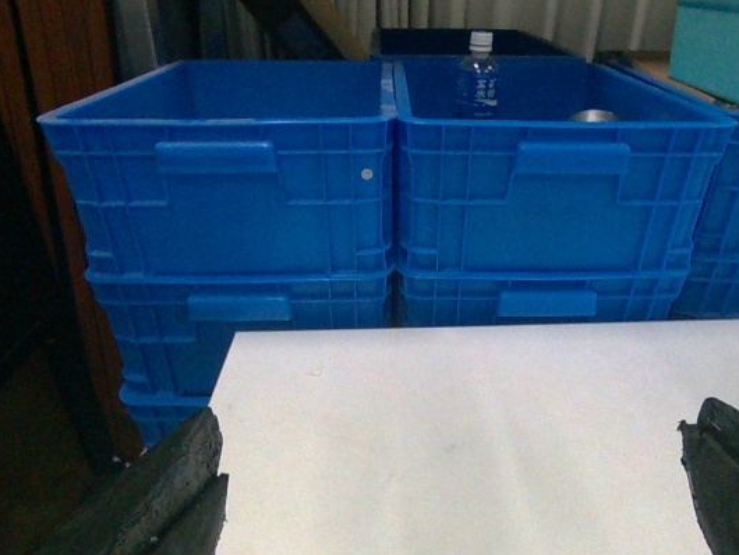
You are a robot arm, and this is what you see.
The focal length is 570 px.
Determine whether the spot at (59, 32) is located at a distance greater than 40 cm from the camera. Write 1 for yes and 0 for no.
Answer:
1
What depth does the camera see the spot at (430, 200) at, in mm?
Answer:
Depth: 545 mm.
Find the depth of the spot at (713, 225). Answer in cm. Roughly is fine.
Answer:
The depth is 59 cm.
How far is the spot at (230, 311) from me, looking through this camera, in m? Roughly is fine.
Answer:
0.58 m or so.
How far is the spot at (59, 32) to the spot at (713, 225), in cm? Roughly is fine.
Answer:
~90 cm
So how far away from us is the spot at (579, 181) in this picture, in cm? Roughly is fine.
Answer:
Its depth is about 53 cm.
